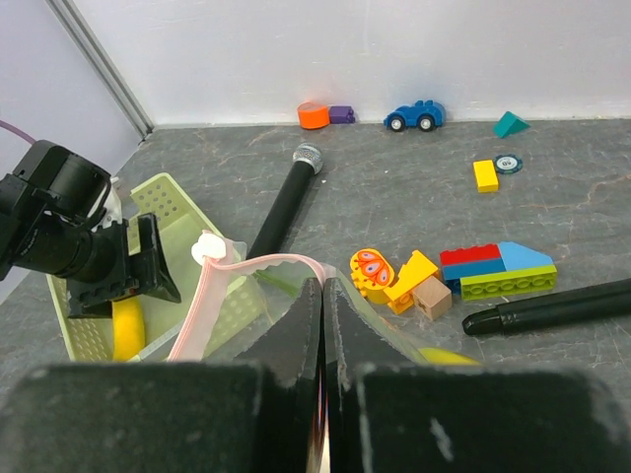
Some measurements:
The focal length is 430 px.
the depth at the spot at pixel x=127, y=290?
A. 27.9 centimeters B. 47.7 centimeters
B
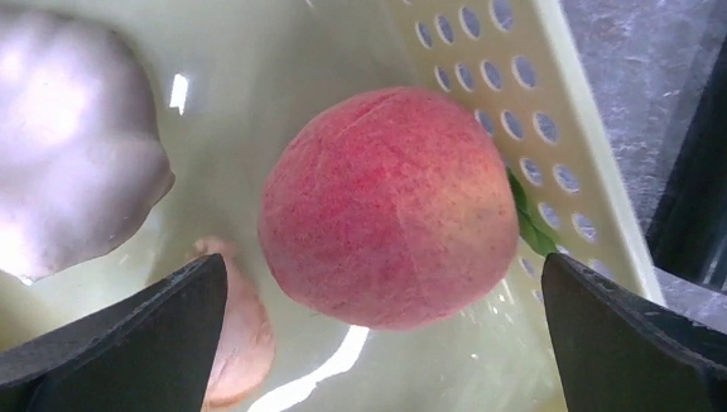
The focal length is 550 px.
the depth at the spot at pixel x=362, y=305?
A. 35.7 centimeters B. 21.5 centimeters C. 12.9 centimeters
C
